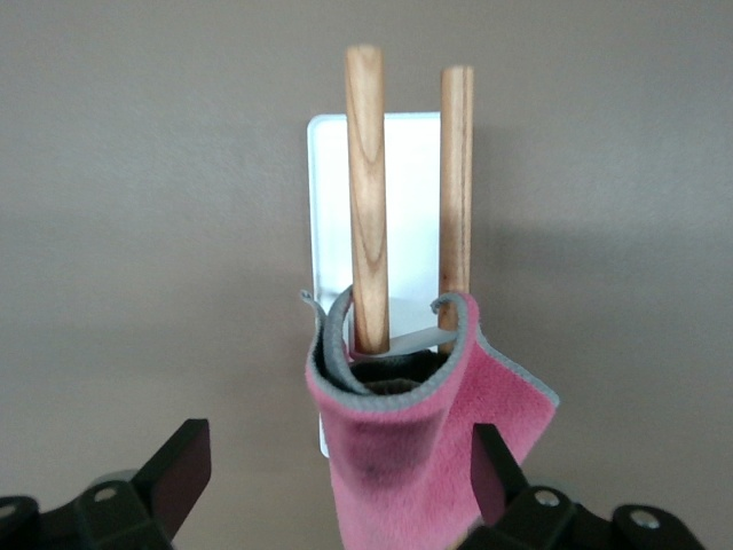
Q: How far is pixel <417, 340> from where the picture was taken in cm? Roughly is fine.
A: From where the picture was taken, pixel <417, 340> is about 20cm away.
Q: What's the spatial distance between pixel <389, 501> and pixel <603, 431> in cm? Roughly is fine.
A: The 3D distance between pixel <389, 501> and pixel <603, 431> comes to 23cm.
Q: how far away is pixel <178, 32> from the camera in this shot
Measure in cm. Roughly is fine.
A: Pixel <178, 32> lies at roughly 28cm from the camera.
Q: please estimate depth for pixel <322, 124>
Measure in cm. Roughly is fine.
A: The distance between the lens and pixel <322, 124> is 29cm.
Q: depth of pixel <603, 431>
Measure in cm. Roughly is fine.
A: From the viewpoint of this photo, pixel <603, 431> is 33cm away.
